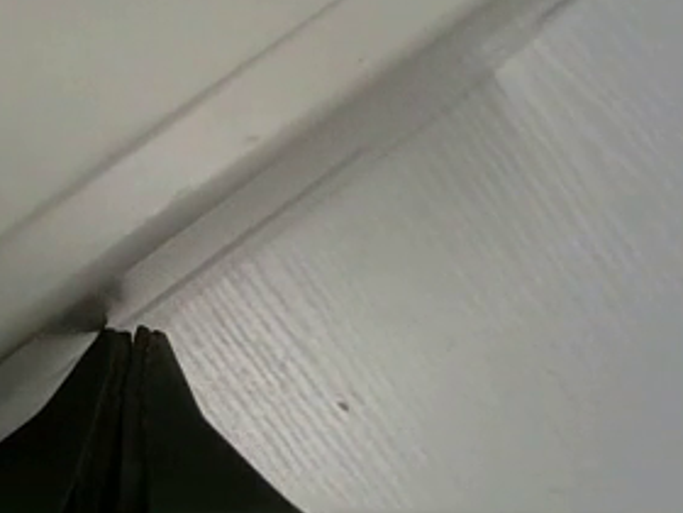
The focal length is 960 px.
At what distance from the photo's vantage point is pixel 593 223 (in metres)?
0.28

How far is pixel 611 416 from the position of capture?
275mm

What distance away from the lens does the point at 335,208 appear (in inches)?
10.47

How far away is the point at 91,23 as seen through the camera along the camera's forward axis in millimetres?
95

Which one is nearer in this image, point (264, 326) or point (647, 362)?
point (264, 326)

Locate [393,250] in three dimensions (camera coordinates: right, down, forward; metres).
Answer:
(0.013, -0.002, 0.268)

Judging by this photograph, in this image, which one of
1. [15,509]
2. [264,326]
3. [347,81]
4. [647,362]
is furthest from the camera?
[647,362]

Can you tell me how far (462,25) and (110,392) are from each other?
0.192 ft

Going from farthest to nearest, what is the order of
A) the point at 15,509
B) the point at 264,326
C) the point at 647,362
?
the point at 647,362 → the point at 264,326 → the point at 15,509

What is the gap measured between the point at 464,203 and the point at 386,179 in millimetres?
23

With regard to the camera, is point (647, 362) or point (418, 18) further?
point (647, 362)

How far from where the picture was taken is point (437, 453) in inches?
10.31

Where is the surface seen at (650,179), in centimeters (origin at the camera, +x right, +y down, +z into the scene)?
(8.6, -2.2, 28.9)

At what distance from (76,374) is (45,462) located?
3.0 cm

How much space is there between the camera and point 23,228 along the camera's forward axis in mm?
91

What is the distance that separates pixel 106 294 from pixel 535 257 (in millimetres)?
190

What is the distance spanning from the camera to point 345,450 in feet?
0.84

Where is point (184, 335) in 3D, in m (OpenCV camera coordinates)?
(-0.042, 0.021, 0.251)

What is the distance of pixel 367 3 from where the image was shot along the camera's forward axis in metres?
0.10

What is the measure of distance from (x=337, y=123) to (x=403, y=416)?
162mm

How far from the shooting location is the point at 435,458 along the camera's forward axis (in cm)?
26.2

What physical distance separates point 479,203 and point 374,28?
0.18 metres
